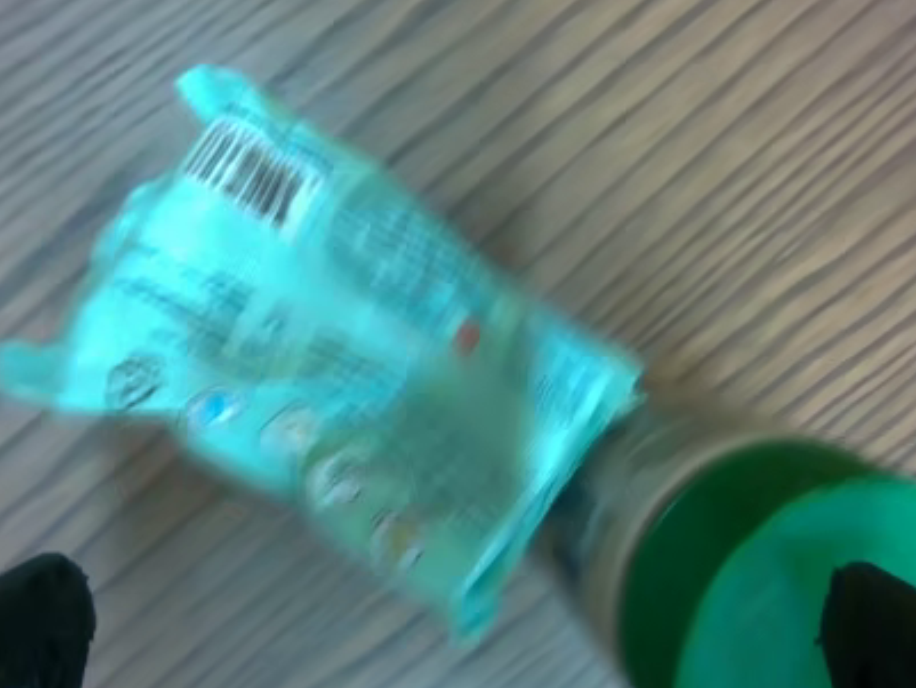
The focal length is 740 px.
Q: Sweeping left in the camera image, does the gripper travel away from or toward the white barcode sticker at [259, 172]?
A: toward
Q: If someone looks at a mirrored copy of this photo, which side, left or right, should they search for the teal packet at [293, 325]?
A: right
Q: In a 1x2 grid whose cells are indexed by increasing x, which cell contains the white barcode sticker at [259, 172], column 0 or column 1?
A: column 0
